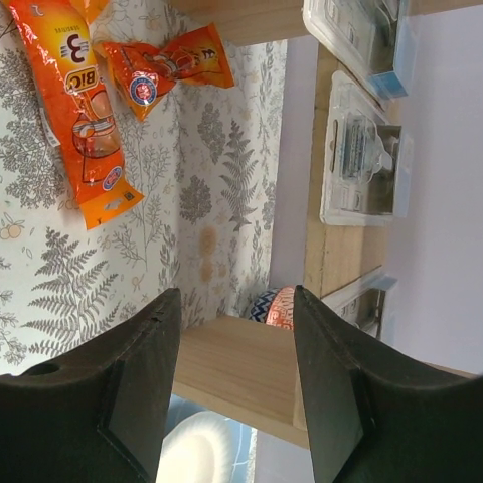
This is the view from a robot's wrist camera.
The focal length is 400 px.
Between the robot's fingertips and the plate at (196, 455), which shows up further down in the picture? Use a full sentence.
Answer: The plate at (196, 455) is further down in the picture.
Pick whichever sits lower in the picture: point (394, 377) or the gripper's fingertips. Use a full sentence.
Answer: In the picture, point (394, 377) appears lower than the gripper's fingertips.
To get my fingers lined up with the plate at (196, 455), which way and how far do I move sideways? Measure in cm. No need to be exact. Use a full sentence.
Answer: For the fingers to line up with the plate at (196, 455), the hand should shift 6 cm to the left.
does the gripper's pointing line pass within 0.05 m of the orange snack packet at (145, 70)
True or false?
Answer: False.
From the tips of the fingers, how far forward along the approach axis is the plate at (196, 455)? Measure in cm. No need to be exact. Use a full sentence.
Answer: The forward distance from the fingertips along the approach axis to the plate at (196, 455) is 4 cm.
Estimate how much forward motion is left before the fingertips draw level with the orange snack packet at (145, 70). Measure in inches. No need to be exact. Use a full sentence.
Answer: The approach-axis offset between the TCP and the orange snack packet at (145, 70) is 11 in.
